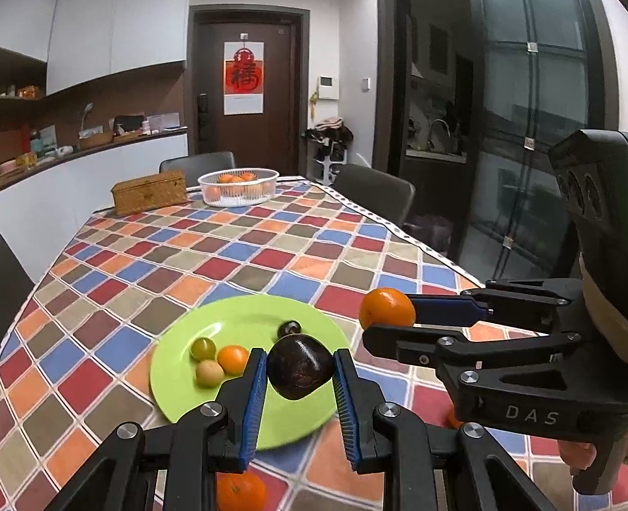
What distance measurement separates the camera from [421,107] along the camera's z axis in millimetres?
2493

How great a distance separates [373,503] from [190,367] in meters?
0.23

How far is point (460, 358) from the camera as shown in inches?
3.91

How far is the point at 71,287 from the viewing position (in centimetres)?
40.6

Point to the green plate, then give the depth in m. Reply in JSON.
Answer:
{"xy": [257, 315], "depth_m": 0.357}

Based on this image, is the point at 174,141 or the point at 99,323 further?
the point at 174,141

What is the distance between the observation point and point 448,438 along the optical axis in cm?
6.5

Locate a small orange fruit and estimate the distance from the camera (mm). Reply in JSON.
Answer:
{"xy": [234, 359], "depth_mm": 267}

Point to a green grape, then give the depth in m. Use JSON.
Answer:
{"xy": [204, 348], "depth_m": 0.280}

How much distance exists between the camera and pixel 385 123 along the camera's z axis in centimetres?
182.9

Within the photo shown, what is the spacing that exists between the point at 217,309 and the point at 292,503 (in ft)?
0.85

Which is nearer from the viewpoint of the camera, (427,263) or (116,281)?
(116,281)

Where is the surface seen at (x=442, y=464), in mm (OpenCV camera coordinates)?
(39, 60, 60)

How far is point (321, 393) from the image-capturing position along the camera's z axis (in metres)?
0.25

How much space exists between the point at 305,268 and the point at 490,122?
4.315 feet

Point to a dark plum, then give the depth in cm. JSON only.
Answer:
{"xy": [301, 374], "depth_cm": 10.7}

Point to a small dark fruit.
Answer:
(290,327)

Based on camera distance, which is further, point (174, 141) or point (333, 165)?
point (333, 165)

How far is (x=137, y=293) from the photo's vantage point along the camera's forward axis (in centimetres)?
40.4

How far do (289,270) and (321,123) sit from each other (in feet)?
6.56

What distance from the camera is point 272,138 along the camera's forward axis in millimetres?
2353

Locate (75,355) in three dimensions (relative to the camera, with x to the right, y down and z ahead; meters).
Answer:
(-0.323, 0.127, 0.266)
